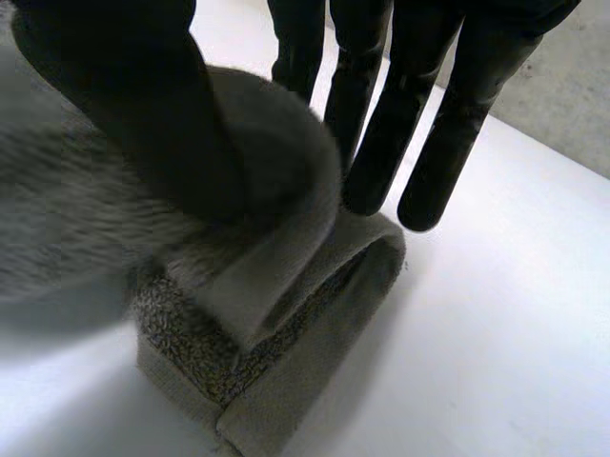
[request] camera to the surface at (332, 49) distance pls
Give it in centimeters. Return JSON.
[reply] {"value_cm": 55.8}
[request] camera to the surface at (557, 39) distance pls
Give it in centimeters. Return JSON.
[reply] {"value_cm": 49.4}
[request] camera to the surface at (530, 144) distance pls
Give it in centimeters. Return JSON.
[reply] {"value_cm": 50.8}
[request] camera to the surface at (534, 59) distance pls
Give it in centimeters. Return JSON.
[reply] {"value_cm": 51.5}
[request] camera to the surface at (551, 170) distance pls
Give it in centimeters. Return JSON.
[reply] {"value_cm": 47.4}
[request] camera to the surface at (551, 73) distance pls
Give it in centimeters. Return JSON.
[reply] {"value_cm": 51.0}
